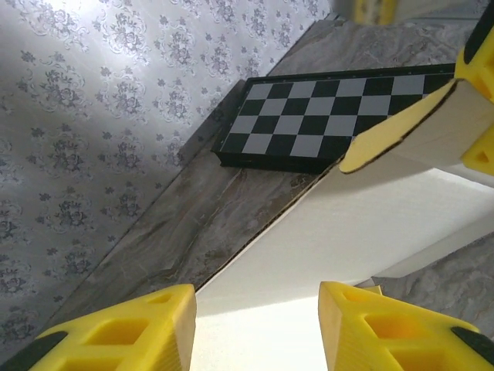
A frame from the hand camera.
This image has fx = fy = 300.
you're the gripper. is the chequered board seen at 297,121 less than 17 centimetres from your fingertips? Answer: No
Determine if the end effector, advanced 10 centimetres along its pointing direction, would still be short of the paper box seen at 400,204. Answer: No
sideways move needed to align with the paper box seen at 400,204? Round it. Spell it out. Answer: Right: seven centimetres
